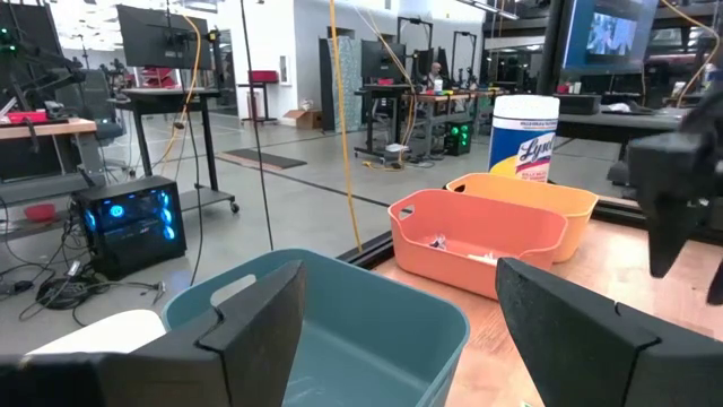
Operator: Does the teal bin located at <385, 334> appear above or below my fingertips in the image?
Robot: below
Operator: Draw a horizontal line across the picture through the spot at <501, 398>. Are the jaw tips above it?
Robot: yes
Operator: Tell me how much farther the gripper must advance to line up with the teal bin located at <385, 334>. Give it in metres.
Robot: 0.161
